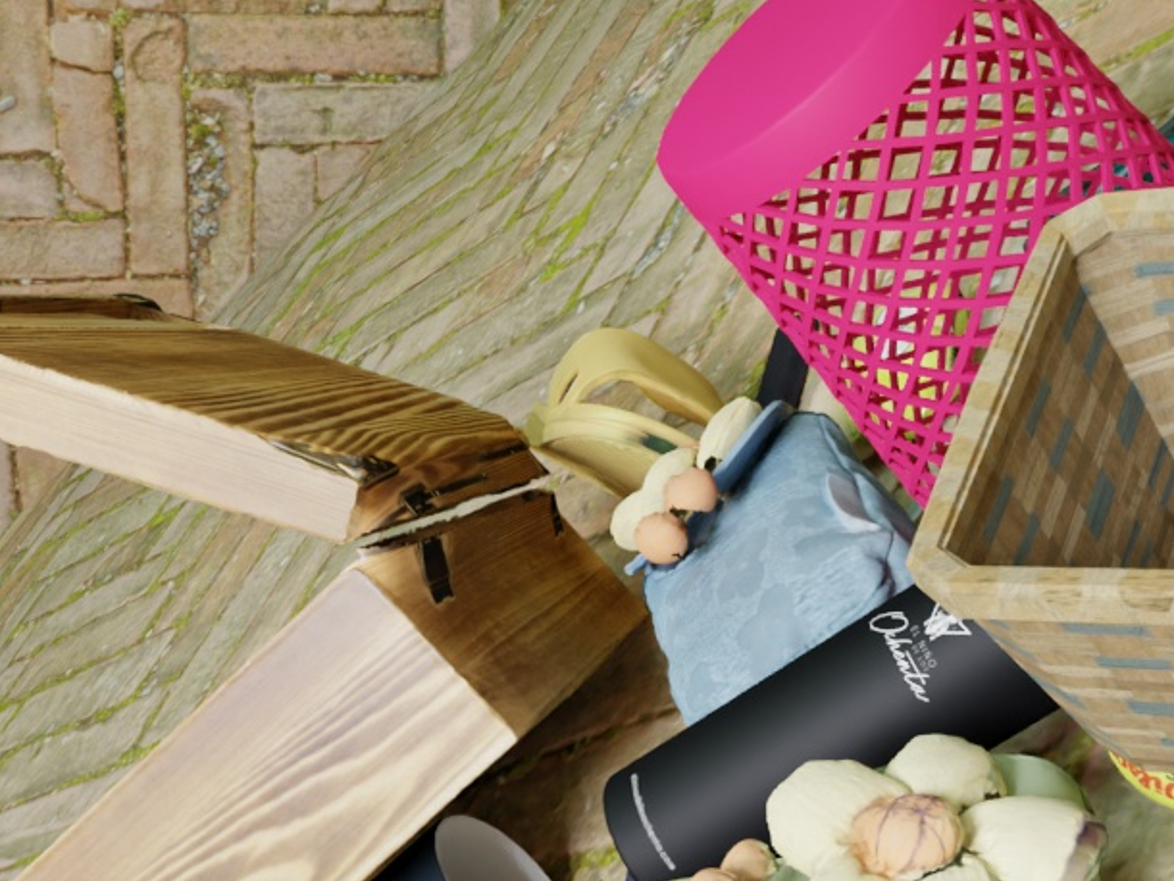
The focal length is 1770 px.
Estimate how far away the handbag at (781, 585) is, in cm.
71.6
